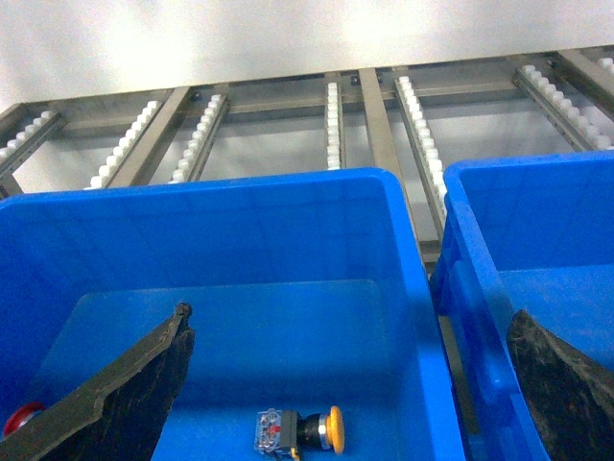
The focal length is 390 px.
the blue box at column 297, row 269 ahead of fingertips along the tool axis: 31.8 centimetres.
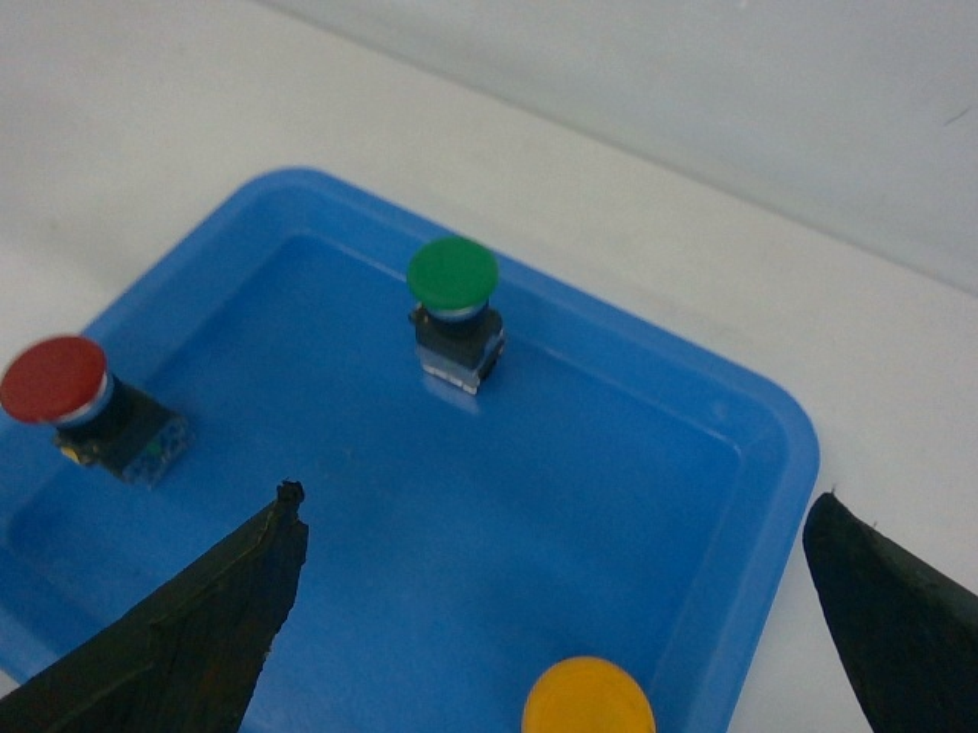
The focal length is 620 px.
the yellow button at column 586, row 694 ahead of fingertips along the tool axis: 3.5 centimetres.
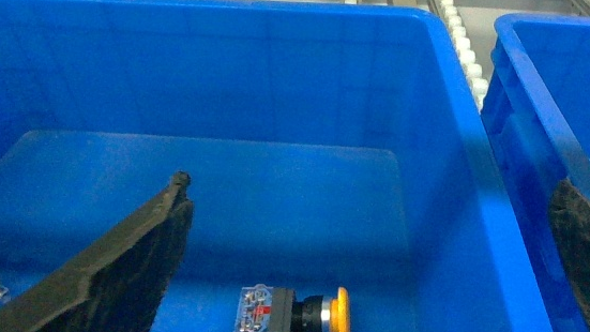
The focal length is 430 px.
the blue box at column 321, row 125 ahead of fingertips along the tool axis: 29.3 centimetres.
